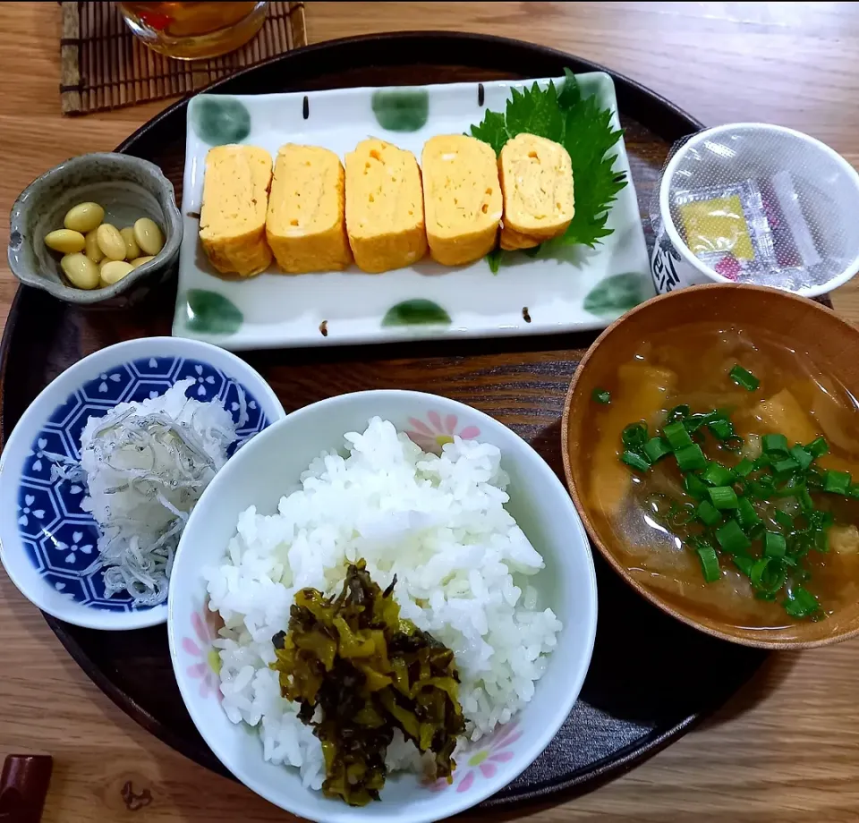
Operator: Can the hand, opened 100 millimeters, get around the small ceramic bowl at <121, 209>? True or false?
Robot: True.
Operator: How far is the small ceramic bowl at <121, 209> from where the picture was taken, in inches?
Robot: That's 18.9 inches.
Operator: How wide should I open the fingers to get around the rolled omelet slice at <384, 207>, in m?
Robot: Close to 0.035 meters.
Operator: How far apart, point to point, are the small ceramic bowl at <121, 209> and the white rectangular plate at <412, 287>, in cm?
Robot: Best guess: 13.7 centimeters.
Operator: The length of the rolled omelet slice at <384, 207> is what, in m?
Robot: 0.059 meters, roughly.
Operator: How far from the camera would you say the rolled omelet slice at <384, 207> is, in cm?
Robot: 47.5 centimeters.
